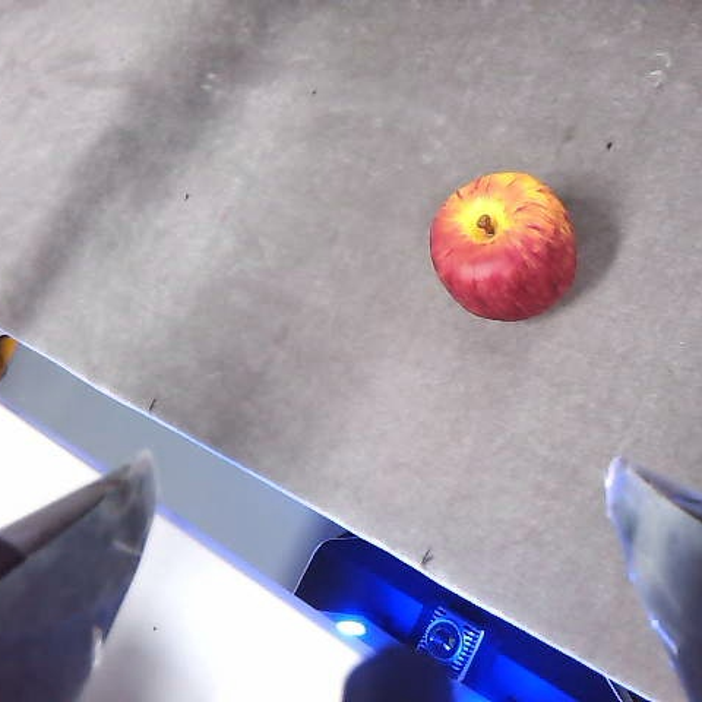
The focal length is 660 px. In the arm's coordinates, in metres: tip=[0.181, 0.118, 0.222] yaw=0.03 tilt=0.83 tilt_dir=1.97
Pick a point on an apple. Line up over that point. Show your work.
Apple: at (503, 249)
Going straight down, the gripper lands at: (545, 565)
Error right in the image ≈ 0.002 m
Error up in the image ≈ 0.136 m
Image right, in the arm's axes = (cos(yaw), sin(yaw)) = (cos(0.03), sin(0.03)) = (1.000, 0.030)
Image up, in the arm's axes = (-sin(yaw), cos(yaw)) = (-0.030, 1.000)
Move = error right · image right + error up · image up = 0.002 · (1.000, 0.030) + 0.136 · (-0.030, 1.000) = (-0.002, 0.136) m
Target = tip + move = (0.181, 0.118) + (-0.002, 0.136) = (0.179, 0.254) m
Length of the move = √((-0.002)² + 0.136²) = 0.136 m
Lined up before moving (within 0.02 m)? 0.136 ≥ 0.02, so no
